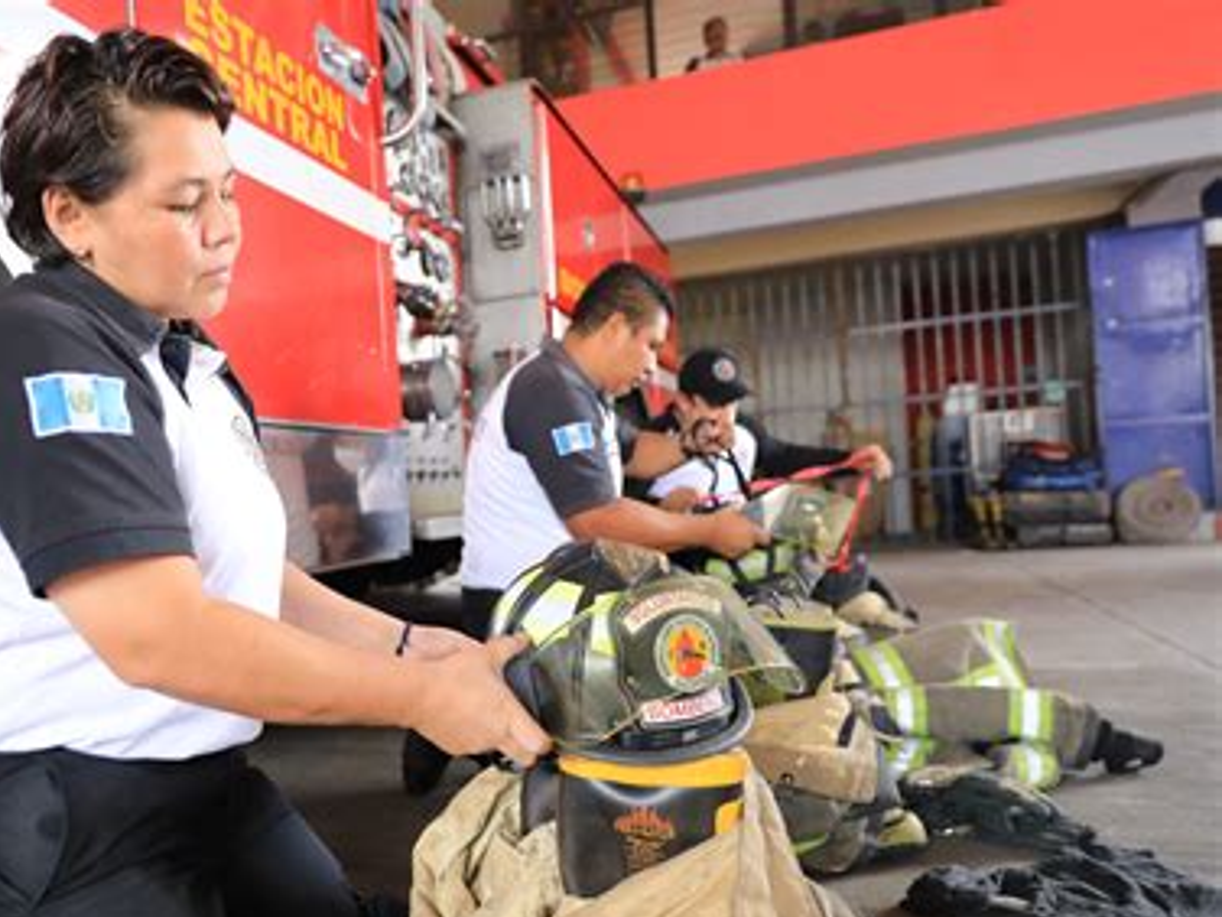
larger camera distance the black helmet seen at (635, 655) or the man in dark cap seen at (732, 440): the man in dark cap
distance the man in white shirt seen at (567, 460) to the man in dark cap seen at (732, 440): 1.14 meters
the man in white shirt seen at (567, 460) z distance from camera: 3.05 meters
width (the man in dark cap seen at (732, 440)): 0.39 meters
the black helmet seen at (635, 655) size along longest axis: 0.33 meters
